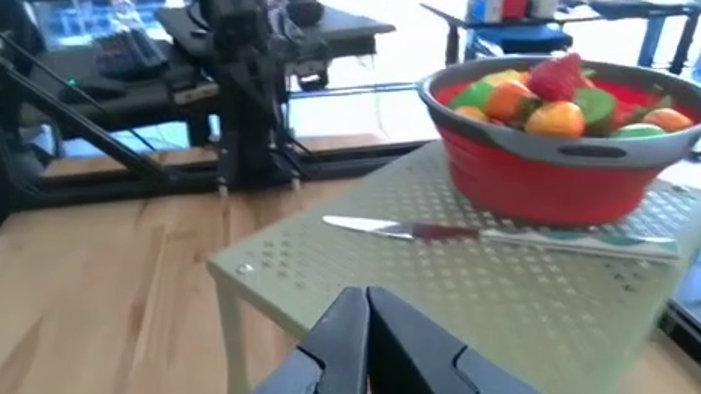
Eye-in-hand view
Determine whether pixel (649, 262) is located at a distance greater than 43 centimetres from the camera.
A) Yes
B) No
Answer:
B) No
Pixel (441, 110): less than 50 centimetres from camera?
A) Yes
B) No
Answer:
A) Yes
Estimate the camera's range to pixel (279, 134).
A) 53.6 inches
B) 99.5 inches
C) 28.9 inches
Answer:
C) 28.9 inches
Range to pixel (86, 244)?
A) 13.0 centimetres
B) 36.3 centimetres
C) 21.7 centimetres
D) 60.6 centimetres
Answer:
D) 60.6 centimetres
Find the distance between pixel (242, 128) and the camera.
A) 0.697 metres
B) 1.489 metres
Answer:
A) 0.697 metres
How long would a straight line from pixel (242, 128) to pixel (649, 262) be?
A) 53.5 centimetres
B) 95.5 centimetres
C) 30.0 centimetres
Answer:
A) 53.5 centimetres
